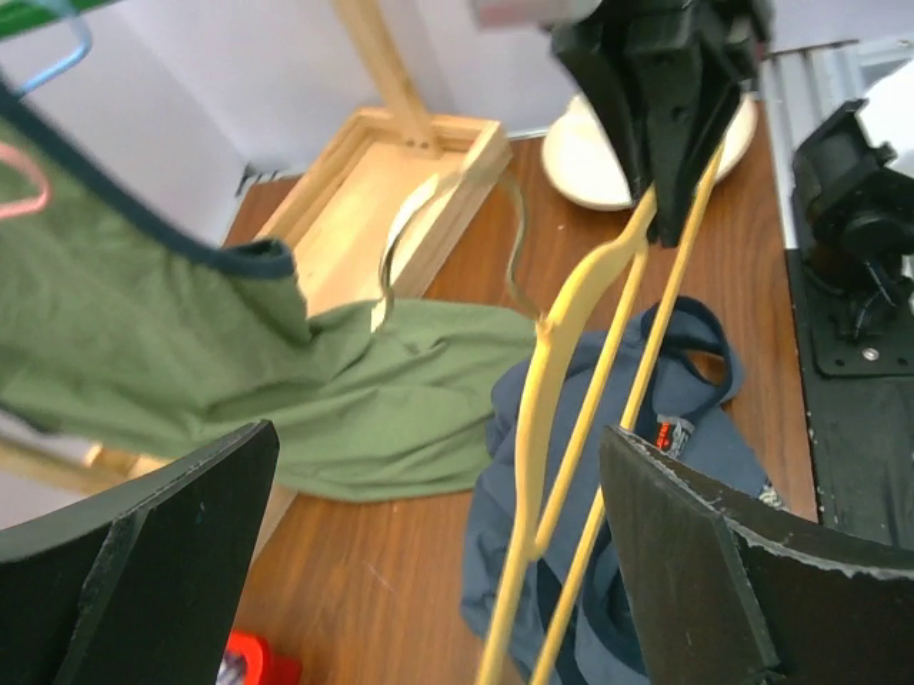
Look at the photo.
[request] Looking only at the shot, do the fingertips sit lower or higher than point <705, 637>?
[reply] Higher.
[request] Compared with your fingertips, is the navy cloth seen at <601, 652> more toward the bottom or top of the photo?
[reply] Bottom.
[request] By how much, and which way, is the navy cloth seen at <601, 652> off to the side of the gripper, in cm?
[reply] Right 8.5 cm.
